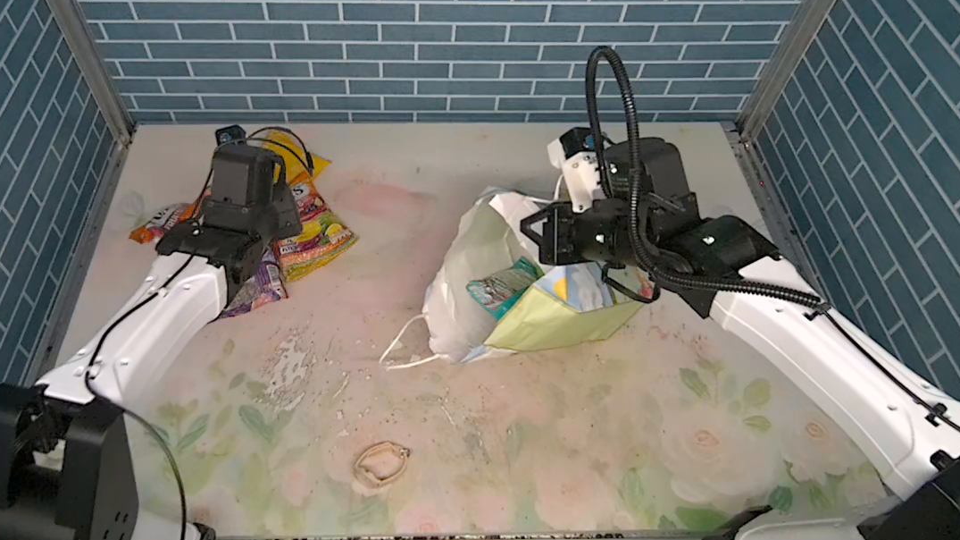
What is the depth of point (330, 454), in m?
0.861
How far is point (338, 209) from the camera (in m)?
1.130
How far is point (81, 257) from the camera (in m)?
1.119
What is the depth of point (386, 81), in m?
1.218
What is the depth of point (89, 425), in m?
0.430
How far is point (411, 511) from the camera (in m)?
0.814
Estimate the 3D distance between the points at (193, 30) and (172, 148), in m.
0.240
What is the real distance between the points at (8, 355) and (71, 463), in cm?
62.7
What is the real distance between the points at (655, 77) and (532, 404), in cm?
64.5
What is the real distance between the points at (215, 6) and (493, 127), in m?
0.543
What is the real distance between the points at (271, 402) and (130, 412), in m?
0.480
